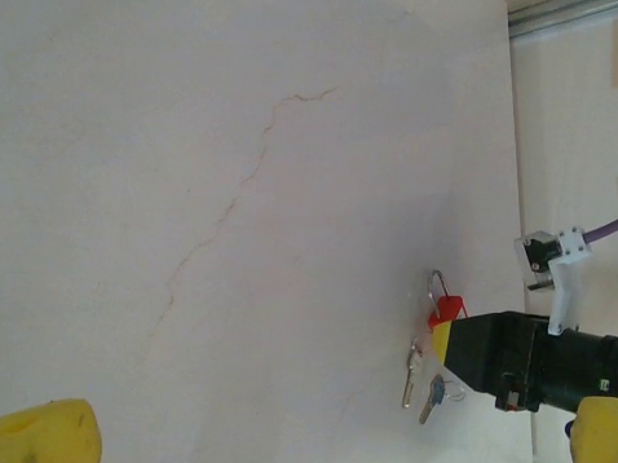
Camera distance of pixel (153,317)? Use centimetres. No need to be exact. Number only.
24
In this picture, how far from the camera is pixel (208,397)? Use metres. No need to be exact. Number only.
0.26
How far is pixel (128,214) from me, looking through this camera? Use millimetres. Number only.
237
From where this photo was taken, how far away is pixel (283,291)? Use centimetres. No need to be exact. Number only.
31
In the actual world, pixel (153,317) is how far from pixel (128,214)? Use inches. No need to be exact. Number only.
2
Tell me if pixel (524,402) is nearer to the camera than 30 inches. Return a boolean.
true
